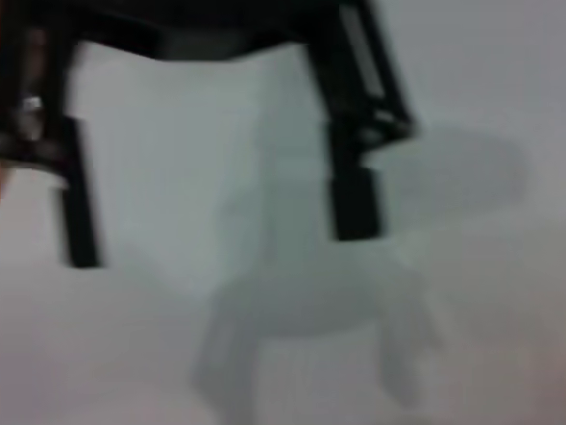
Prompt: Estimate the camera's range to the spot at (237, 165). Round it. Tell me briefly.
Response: I'd say 0.32 meters.

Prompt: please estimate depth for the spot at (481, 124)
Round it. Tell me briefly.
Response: That's 0.35 meters.

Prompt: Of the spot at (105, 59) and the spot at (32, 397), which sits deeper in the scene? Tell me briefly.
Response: Farther: the spot at (105, 59)

